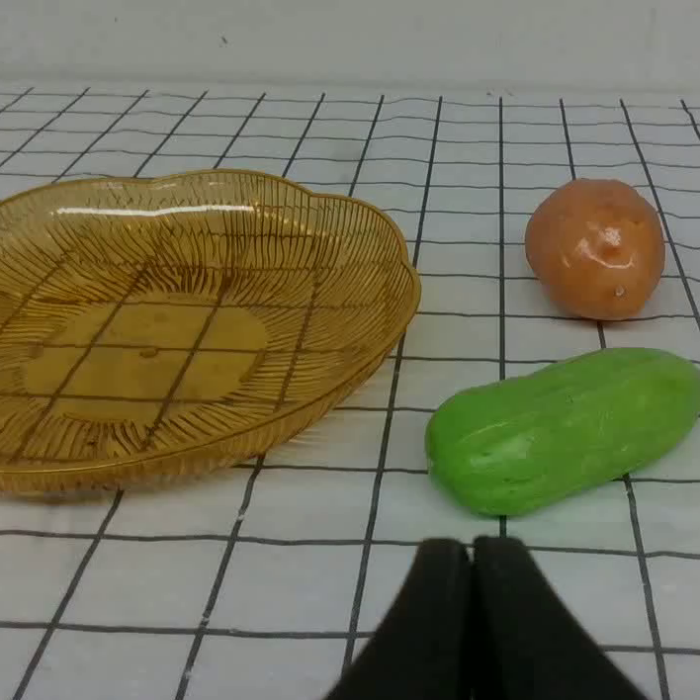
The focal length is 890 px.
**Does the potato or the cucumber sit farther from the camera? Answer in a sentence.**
Between the cucumber and the potato, the one that lies farther from the camera is the potato.

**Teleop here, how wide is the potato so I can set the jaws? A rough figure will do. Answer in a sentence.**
The estimated width of the potato is 7 cm.

